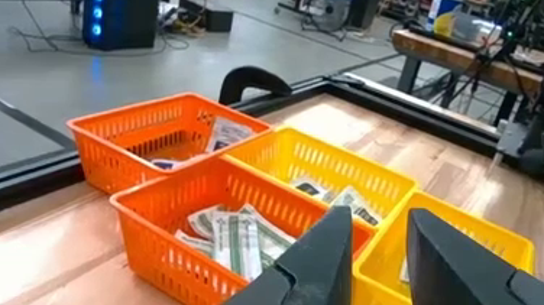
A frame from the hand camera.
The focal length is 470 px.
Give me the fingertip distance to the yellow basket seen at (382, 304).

204 millimeters

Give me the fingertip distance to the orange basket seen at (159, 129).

420 millimeters

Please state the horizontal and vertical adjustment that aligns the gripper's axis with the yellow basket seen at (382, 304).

right: 17 millimeters, then down: 136 millimeters

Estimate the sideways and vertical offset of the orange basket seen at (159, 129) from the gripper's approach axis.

left: 196 millimeters, then down: 84 millimeters

